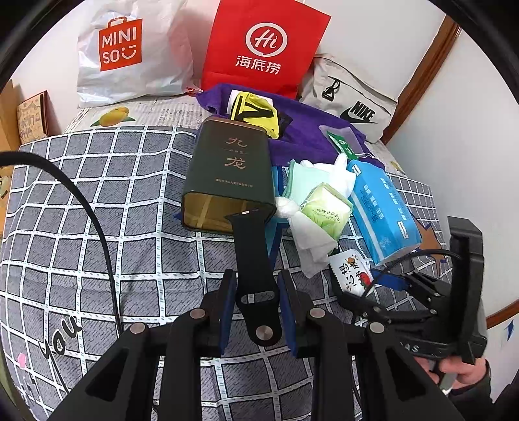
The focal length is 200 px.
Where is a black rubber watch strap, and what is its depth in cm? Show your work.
Location: (253, 259)
Edges: (238, 279), (273, 276)
Size in the image = √((273 - 238)² + (279 - 276)²) = 35 px
Physical size ≈ 2.1 cm
Distance = focal length × physical size / size in the image = 200 × 2.1 / 35 = 12.0 cm
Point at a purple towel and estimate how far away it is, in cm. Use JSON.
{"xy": [305, 129], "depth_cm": 37.7}
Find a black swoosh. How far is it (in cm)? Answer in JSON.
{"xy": [348, 118], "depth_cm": 43.0}
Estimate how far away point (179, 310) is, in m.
0.145
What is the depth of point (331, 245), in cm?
18.8
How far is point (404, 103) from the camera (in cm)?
51.9
